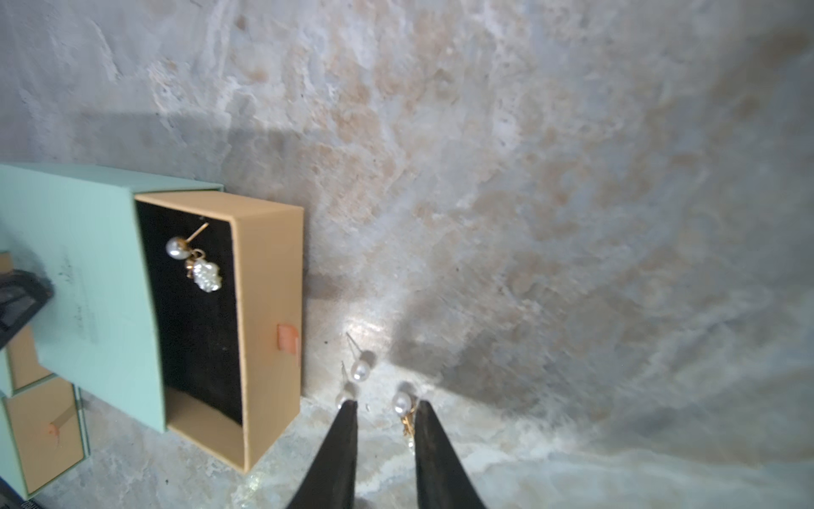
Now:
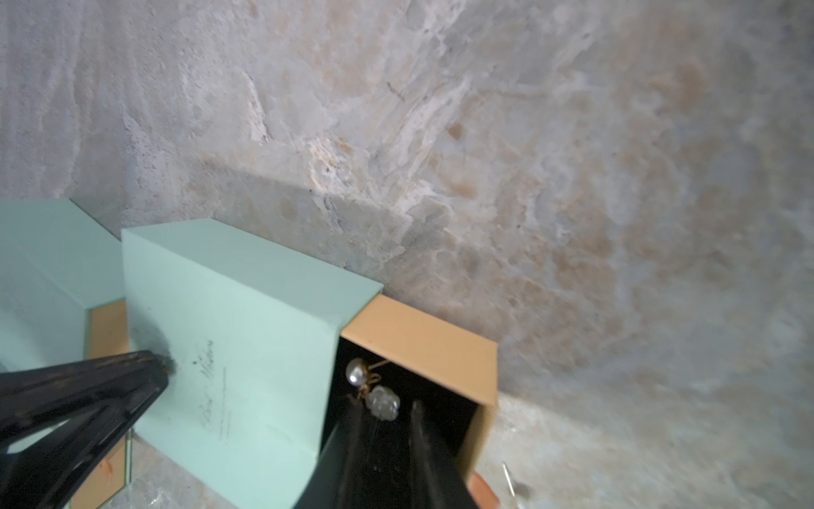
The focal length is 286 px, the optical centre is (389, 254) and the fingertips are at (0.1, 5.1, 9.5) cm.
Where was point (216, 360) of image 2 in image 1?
[72, 264]
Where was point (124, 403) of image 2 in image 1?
[1, 314]
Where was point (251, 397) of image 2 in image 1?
[101, 290]
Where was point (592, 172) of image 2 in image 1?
[339, 27]
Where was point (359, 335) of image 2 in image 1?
[153, 197]
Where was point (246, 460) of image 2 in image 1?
[111, 356]
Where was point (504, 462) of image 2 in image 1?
[347, 333]
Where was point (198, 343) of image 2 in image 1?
[58, 253]
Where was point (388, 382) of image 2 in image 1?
[211, 256]
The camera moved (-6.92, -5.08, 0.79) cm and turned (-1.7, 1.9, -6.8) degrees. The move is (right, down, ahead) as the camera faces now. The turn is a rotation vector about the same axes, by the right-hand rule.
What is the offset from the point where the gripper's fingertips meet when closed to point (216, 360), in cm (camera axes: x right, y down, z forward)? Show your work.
Same point in image 1: (72, 264)
Lens distortion: small
With the camera's turn undone = (72, 264) rotated by (1.7, -1.9, 6.8) degrees = (51, 216)
Parallax in x = 51 - 216 = -165 px
Pixels from centre = 51 - 389 = -338 px
Depth = (focal length × move right - pixels from centre × move ahead) / parallax = (286 × (-6.92) - (-338) × 0.79) / (-165) = (-1979.12 - (-267.02)) / (-165) = -1712.1 / (-165) = 10.4 cm
Right of the camera ≈ -6.3 cm
Down from the camera ≈ 3.6 cm
From the fingertips = (right, down, depth) - fingertips = (-6.3, 3.6, 10.4) - (0.1, 5.1, 9.5) = (-6.4, -1.5, 0.9) cm
If I closed now, would that point be between the fingertips? no
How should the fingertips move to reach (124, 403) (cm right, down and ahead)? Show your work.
Same point in image 1: (1, 314)
Lens distortion: small
With the camera's turn undone = (1, 314) rotated by (1.7, -1.9, 6.8) degrees = (-30, 259)
Parallax in x = -30 - 124 = -154 px
Pixels from centre = -30 - 389 = -419 px
Depth = (focal length × move right - pixels from centre × move ahead) / parallax = (286 × (-6.92) - (-419) × 0.79) / (-154) = (-1979.12 - (-331.01)) / (-154) = -1648.11 / (-154) = 10.7 cm
Right of the camera ≈ -9.9 cm
Down from the camera ≈ 5.2 cm
From the fingertips = (right, down, depth) - fingertips = (-9.9, 5.2, 10.7) - (0.1, 5.1, 9.5) = (-10.0, 0.1, 1.2) cm
If I closed now, would that point be between the fingertips? no
